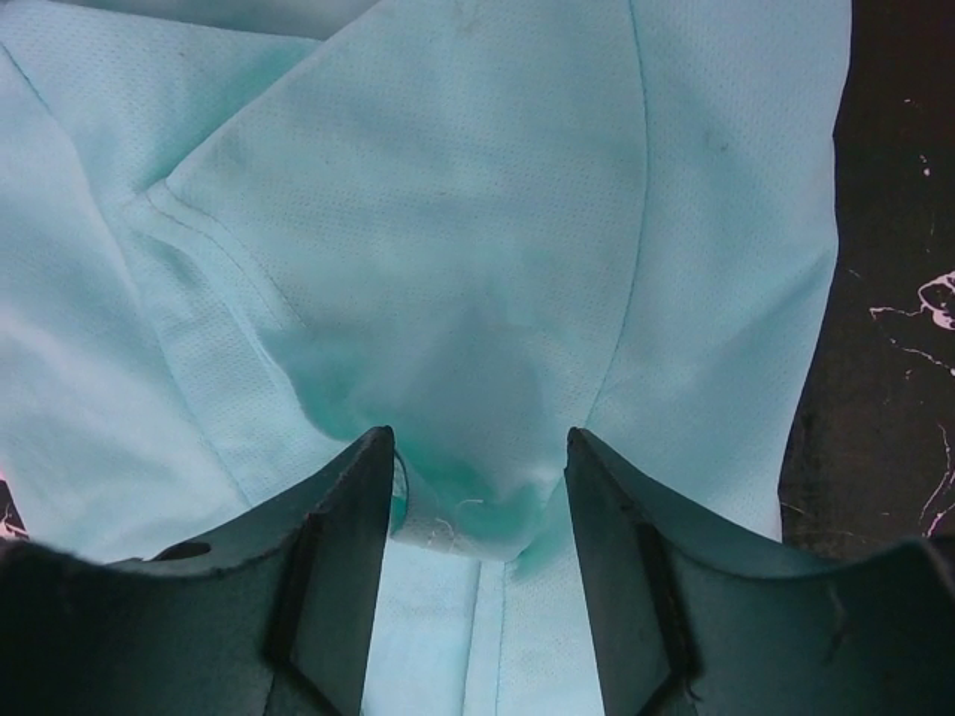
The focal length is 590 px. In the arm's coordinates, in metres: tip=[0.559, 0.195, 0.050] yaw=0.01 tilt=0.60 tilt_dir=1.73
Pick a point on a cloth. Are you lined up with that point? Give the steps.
Cloth: pixel (479, 227)
Going straight down, the gripper lands at: (485, 409)
Offset right in the picture ≈ 0.000 m
Offset up in the picture ≈ 0.052 m
Picture right, in the arm's axes = (cos(yaw), sin(yaw)) = (cos(0.01), sin(0.01)) = (1.000, 0.010)
Picture up, in the arm's axes = (-sin(yaw), cos(yaw)) = (-0.010, 1.000)
Move = offset right × picture right + offset up × picture up = 0.000 × (1.000, 0.010) + 0.052 × (-0.010, 1.000) = (-0.001, 0.052) m
Target = tip + move = (0.559, 0.195) + (-0.001, 0.052) = (0.558, 0.247) m
Length of the move = √((-0.001)² + 0.052²) = 0.052 m
Lined up (within 0.02 m)? 0.052 ≥ 0.02, so no
